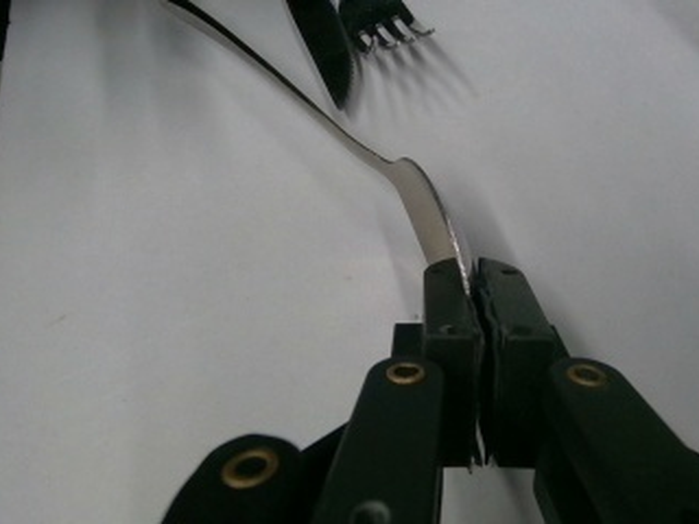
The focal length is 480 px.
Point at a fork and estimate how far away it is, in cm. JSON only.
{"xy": [381, 22], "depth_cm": 16.8}
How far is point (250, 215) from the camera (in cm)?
14.4
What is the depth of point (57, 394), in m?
0.13
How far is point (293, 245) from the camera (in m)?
0.14
